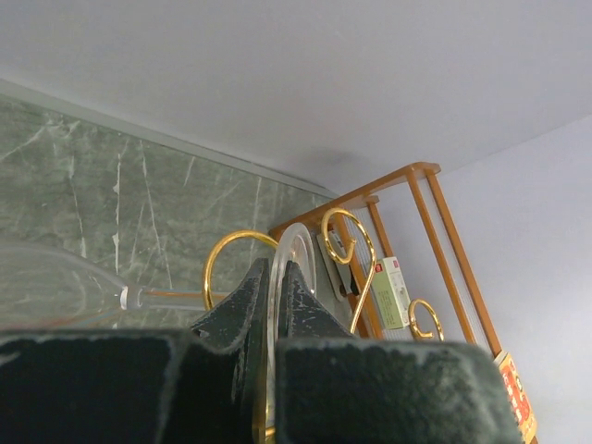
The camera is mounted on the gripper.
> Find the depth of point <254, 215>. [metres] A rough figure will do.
Measured from the camera, point <254, 215> is 0.67 metres away.
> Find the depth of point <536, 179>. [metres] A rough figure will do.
Measured from the camera, point <536, 179> is 0.72 metres away.
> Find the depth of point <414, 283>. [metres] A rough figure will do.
Measured from the camera, point <414, 283> is 0.87 metres away.
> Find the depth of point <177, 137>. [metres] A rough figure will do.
Measured from the camera, point <177, 137> is 0.60 metres away.
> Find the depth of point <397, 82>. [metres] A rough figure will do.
Measured from the camera, point <397, 82> is 0.54 metres away.
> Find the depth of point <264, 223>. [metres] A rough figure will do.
Measured from the camera, point <264, 223> is 0.68 metres away.
